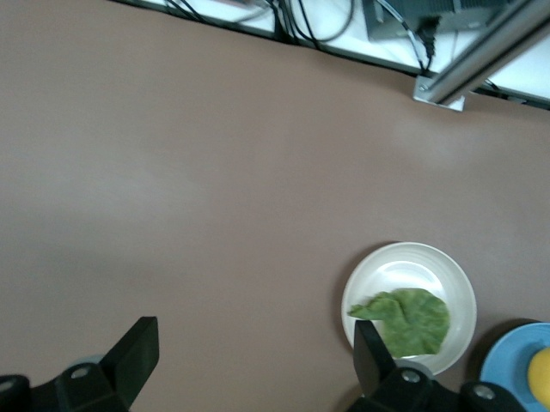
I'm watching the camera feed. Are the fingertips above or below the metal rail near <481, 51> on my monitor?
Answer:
below
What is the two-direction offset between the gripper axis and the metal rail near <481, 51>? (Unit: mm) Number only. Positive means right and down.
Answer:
[+242, -222]
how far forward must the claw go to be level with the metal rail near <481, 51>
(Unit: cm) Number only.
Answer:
23.2
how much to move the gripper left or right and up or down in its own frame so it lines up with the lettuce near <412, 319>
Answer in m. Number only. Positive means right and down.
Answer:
[+0.209, +0.128]
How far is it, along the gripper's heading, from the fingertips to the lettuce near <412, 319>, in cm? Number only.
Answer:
31.3
